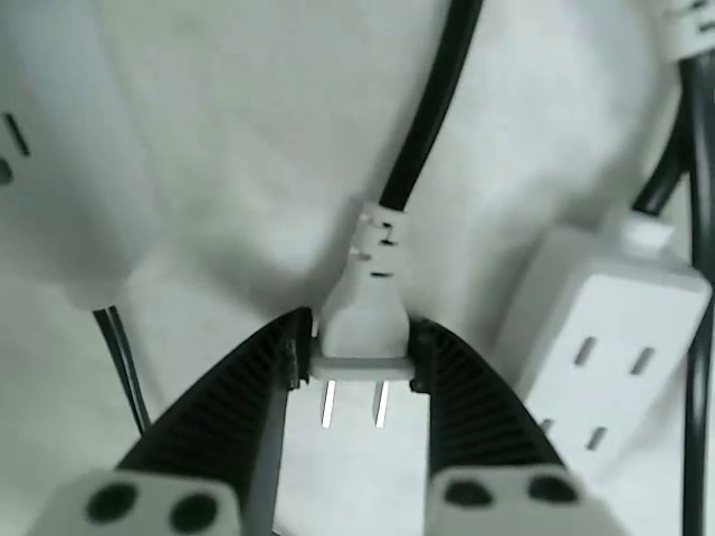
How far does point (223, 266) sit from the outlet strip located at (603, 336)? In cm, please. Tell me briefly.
Close to 8.2 centimetres.
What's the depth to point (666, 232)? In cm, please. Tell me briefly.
9.9 centimetres from the camera.
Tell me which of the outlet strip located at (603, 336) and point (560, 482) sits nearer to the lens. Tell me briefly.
That's point (560, 482).
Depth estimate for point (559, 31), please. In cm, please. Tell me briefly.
Depth: 8.7 centimetres.
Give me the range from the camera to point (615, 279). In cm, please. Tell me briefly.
Around 9.5 centimetres.
